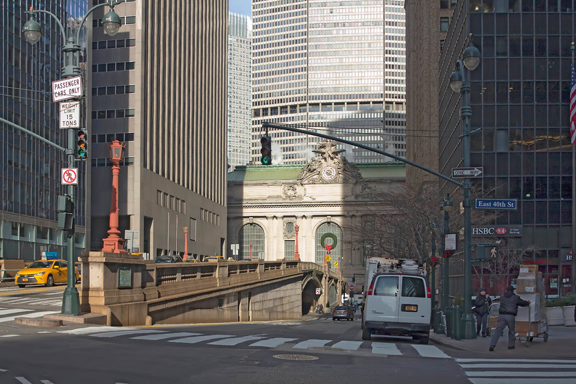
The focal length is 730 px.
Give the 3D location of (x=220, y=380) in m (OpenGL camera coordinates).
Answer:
(-1.05, -2.94, -11.34)

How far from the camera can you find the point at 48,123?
72.4 metres

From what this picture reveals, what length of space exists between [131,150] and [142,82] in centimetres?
731

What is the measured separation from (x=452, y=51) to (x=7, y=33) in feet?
131

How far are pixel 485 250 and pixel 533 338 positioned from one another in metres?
3.30

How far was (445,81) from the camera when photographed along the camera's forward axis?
7225 cm

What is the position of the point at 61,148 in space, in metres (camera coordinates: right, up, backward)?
(-7.49, 1.44, -24.02)

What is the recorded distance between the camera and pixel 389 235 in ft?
188

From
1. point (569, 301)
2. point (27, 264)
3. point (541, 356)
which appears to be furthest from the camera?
point (27, 264)

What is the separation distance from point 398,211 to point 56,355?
4921 cm

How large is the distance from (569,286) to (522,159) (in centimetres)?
1114

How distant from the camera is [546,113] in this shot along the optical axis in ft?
199

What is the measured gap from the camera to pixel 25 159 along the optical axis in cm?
6825

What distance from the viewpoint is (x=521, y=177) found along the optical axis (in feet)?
199

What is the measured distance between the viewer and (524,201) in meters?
60.7

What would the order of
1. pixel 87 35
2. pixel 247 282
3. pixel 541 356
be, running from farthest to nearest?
pixel 87 35
pixel 247 282
pixel 541 356

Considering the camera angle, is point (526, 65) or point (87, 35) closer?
point (526, 65)

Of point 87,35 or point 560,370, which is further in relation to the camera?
point 87,35

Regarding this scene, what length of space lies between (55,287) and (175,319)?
1556 centimetres

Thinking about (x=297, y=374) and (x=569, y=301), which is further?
(x=569, y=301)

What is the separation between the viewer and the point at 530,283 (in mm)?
19906

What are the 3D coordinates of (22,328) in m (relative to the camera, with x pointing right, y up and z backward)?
(-6.98, -3.57, -19.08)

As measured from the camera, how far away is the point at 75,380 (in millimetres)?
10945
